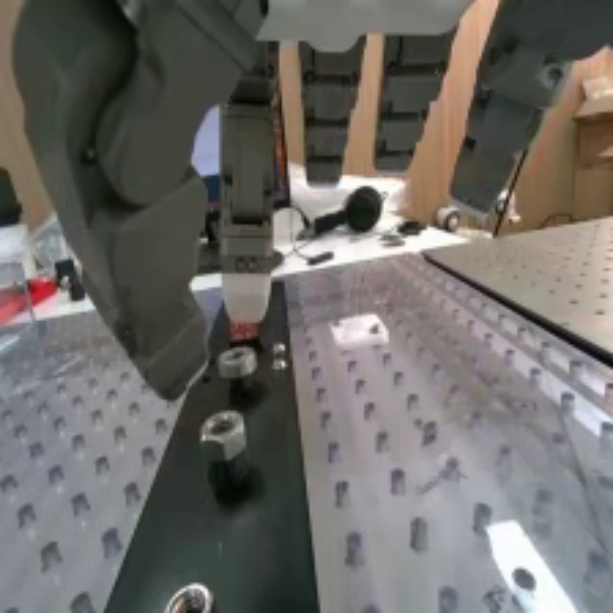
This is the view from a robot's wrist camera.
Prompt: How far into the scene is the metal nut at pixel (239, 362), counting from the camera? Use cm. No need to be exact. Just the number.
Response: 22

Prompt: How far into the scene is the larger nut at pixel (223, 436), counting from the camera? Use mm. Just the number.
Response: 158

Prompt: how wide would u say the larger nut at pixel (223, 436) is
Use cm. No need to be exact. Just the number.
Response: 2

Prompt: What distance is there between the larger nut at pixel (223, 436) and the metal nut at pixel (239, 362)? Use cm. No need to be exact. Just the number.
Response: 7

